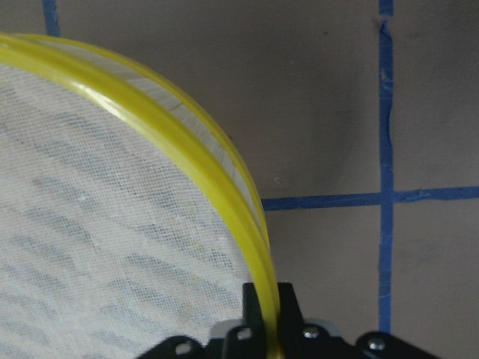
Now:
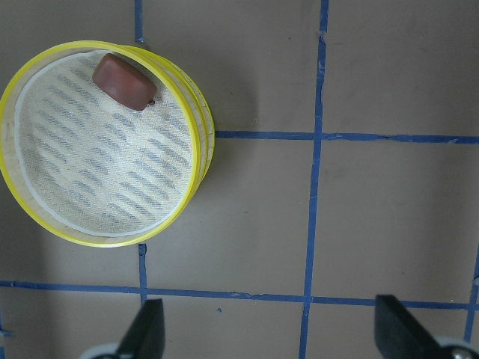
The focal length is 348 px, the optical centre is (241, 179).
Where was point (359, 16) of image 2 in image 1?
out of view
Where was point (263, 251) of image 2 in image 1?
out of view
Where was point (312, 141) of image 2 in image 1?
[378, 207]
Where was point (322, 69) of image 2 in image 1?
[388, 82]
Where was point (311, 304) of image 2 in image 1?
out of view
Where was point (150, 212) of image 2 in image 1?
out of view
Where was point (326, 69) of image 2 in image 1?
[396, 82]
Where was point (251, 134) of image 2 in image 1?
[273, 204]
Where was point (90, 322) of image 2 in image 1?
out of view
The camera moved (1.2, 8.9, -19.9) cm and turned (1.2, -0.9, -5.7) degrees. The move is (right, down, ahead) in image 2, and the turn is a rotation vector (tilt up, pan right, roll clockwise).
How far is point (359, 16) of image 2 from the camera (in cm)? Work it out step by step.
Match in image 1: out of view, so can't triangulate
Estimated depth ≈ 44.1 cm
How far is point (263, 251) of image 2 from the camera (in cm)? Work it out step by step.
Match in image 1: out of view, so can't triangulate
Estimated depth ≈ 50.2 cm
